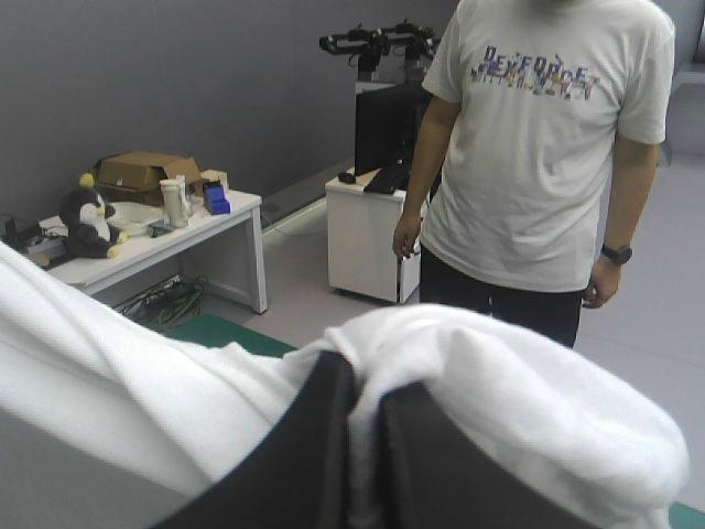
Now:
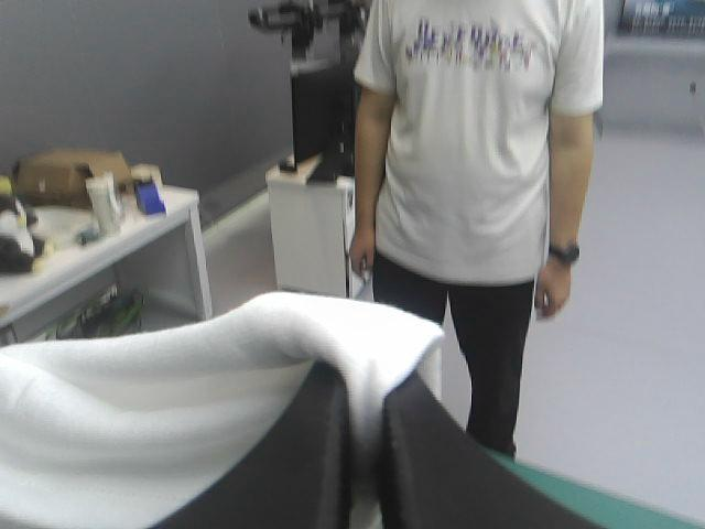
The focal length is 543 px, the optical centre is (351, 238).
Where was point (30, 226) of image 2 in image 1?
[107, 217]
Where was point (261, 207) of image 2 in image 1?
[319, 212]
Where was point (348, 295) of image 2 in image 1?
[399, 299]
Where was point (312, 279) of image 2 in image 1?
[364, 283]
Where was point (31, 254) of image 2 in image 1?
[107, 241]
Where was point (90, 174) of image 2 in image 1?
[165, 176]
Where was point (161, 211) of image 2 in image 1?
[226, 210]
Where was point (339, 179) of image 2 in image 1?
[397, 190]
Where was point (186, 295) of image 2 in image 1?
[243, 287]
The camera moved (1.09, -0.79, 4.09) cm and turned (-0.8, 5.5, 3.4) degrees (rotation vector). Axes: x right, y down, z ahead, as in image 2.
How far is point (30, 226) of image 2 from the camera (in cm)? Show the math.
Match in image 1: (107, 217)
Lens distortion: small
Corrected for the turn = (107, 217) rotated by (0.8, -5.5, -3.4) degrees = (40, 225)
Disparity in x = 40 - 30 = 10 px
Pixels from centre = 40 - 351 = -311 px
Depth = (focal length · move right - pixels from centre · move ahead) / disparity = (543 · 1.09 - (-311) · 4.09) / 10 = (591.87 - (-1271.99)) / 10 = 1863.86 / 10 = 186.4 cm
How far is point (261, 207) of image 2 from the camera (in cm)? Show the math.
Match in image 1: (319, 212)
Lens distortion: small
Corrected for the turn = (319, 212) rotated by (0.8, -5.5, -3.4) degrees = (264, 208)
Disparity in x = 264 - 261 = 3 px, too small to triangulate
Depth by eye ≈ 366.2 cm
